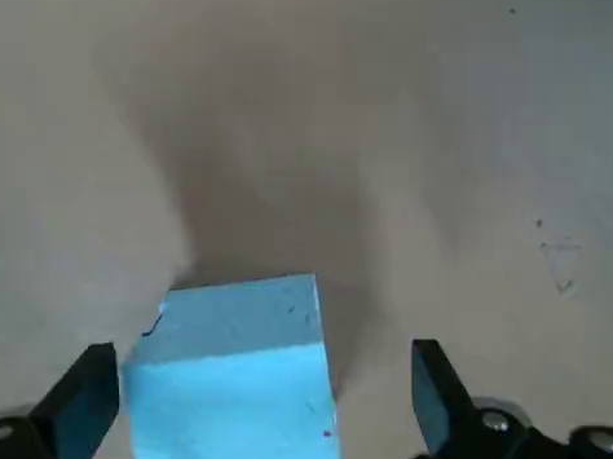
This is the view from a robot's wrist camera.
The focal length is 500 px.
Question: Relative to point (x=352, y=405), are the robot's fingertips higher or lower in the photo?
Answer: In the photo, the robot's fingertips appear higher than point (x=352, y=405).

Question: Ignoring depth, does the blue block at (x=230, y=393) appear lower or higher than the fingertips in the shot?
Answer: In the shot, the blue block at (x=230, y=393) appears lower than the fingertips.

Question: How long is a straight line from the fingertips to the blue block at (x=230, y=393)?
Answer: Distance from the claw tips to the blue block at (x=230, y=393) is estimated at 22 mm.

